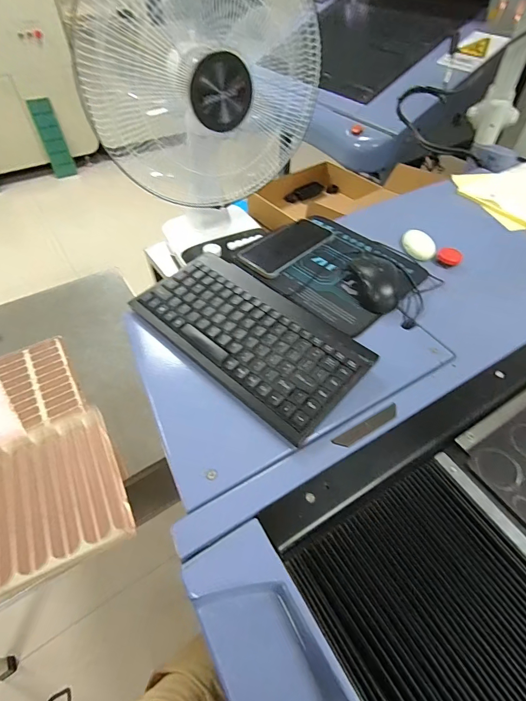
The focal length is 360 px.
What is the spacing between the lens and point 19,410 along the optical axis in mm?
722

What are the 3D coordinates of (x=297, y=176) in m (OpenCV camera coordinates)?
(0.124, -0.617, 1.271)

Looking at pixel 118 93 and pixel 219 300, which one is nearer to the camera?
pixel 219 300

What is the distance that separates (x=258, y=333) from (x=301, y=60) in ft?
2.175

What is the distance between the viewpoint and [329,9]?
191.5 cm

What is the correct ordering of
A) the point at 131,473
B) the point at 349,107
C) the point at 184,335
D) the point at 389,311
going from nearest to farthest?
the point at 184,335
the point at 389,311
the point at 131,473
the point at 349,107

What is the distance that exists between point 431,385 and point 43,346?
80.7 cm

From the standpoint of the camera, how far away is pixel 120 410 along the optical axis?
72.6 cm

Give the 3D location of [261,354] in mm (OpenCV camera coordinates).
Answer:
(-2, 5, 416)

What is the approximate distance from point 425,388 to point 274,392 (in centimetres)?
17.9

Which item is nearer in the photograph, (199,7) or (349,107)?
(199,7)

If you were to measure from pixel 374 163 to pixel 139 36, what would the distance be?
1.043 m

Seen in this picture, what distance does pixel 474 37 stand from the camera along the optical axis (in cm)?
139.1

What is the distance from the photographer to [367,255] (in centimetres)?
55.9

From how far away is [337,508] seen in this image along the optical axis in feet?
1.084

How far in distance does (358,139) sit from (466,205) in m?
0.912

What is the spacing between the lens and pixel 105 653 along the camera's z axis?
1.072 metres

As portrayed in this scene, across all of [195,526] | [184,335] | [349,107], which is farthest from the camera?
[349,107]

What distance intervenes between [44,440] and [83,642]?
2.821 feet

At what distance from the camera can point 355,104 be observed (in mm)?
1367

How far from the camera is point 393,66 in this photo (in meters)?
1.881

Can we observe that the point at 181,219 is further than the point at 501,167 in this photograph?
Yes

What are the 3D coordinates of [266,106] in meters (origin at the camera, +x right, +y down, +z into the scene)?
(0.008, -0.554, 0.811)
